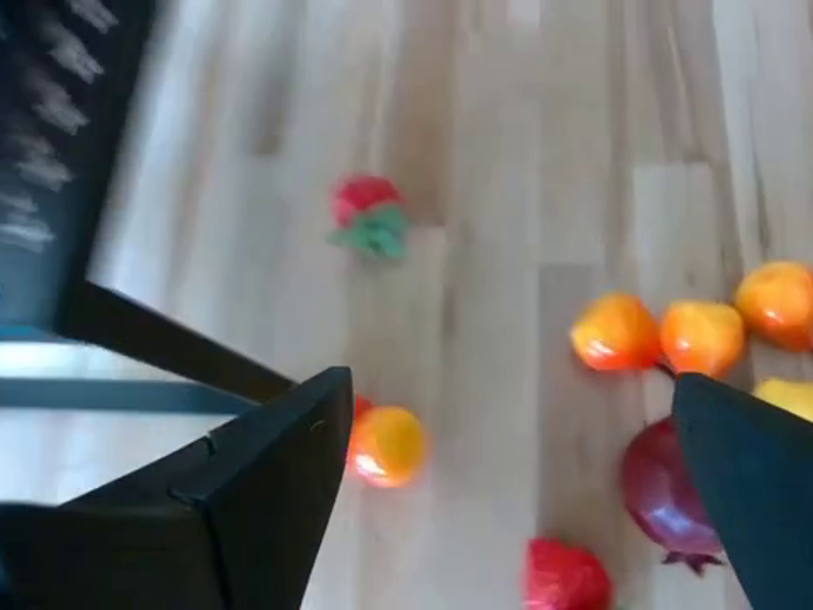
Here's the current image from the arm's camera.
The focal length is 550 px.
Please say which is closer to the gripper's fingertips: the yellow lemon at x=812, y=400 or the red strawberry at x=568, y=582. Answer: red strawberry
Keeping the dark-red pomegranate-like toy fruit at x=661, y=500 where it is, which way must the yellow lemon at x=812, y=400 be moved to reach it, right or left? Answer: left
